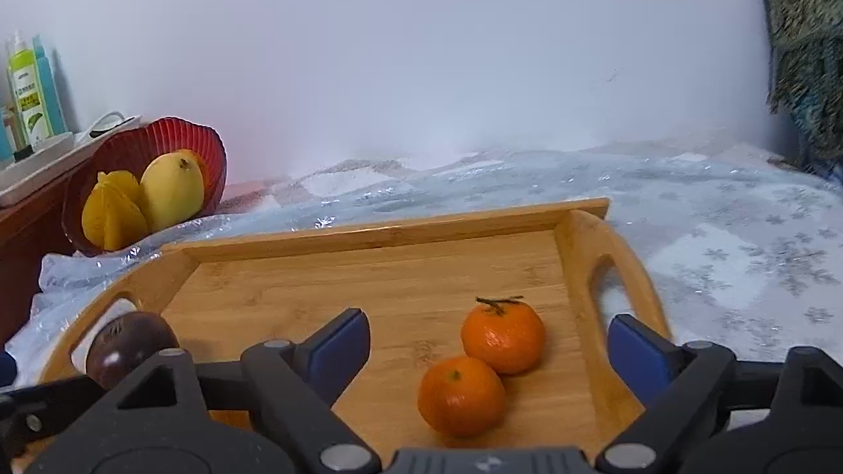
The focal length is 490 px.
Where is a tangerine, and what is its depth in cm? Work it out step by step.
Pixel: (504, 333)
Edges: (461, 335), (545, 335)
Span in pixels = 545 - 461 = 84 px
Real span ≈ 4.1 cm
Distance = focal length · real span / span in pixels = 490 · 4.1 / 84 = 23.9 cm
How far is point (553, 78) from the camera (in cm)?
61.6
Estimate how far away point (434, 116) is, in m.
0.639
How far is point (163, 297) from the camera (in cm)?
31.5
